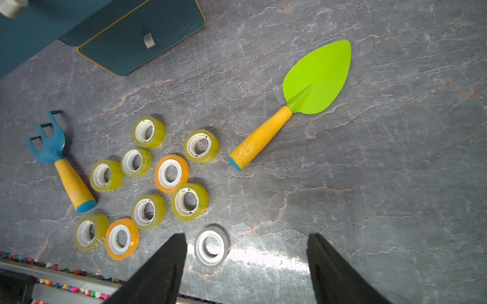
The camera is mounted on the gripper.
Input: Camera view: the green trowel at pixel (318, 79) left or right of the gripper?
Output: right
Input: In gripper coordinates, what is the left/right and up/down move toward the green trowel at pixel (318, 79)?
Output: right: 99 mm and up: 63 mm
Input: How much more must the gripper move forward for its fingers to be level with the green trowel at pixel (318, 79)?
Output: around 184 mm
